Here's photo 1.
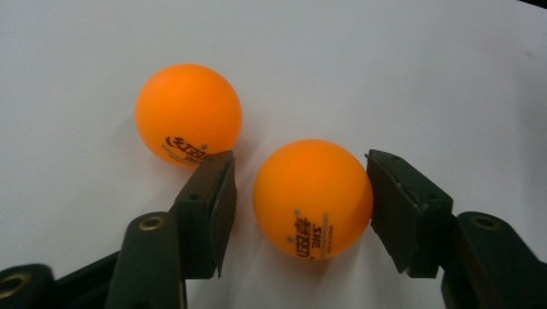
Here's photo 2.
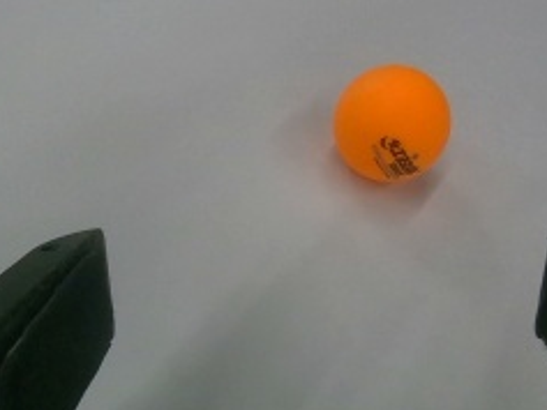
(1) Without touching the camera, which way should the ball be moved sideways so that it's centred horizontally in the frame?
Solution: left
